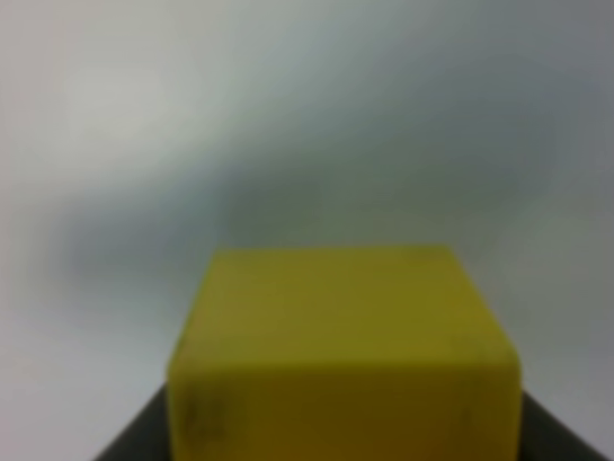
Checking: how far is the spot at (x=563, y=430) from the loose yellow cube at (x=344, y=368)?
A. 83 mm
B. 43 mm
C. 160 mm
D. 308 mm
B
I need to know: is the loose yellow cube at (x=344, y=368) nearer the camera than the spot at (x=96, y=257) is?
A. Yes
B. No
A
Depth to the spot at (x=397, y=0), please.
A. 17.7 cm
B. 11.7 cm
B
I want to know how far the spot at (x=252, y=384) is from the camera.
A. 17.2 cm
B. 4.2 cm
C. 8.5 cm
C
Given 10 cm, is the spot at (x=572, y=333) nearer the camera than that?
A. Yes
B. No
B
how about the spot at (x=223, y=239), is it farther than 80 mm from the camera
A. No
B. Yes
B
